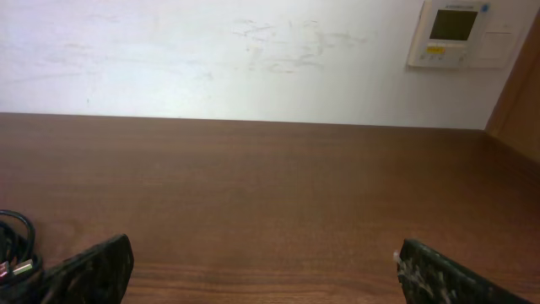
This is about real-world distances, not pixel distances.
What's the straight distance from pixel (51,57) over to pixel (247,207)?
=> 51.5 centimetres
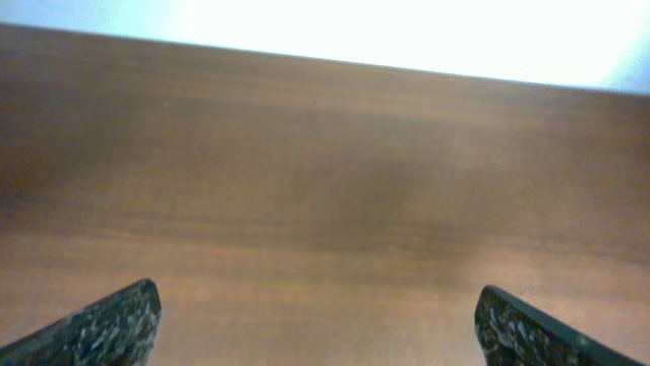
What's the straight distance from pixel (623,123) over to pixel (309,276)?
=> 76.6 centimetres
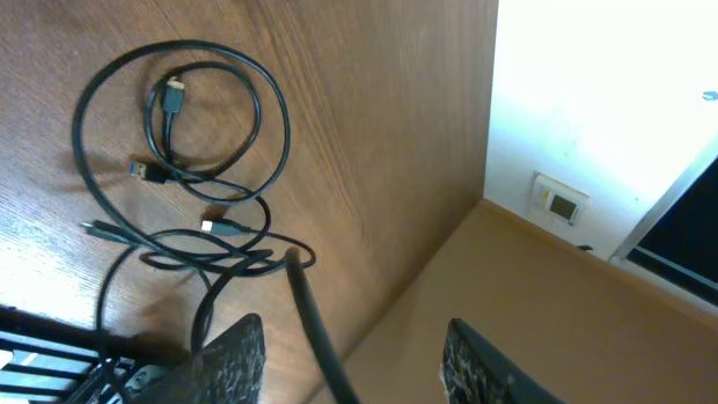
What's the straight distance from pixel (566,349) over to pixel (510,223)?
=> 36.2 centimetres
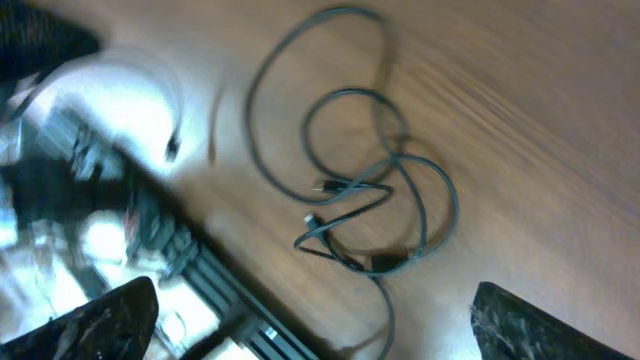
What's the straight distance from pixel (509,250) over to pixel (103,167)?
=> 53.7 centimetres
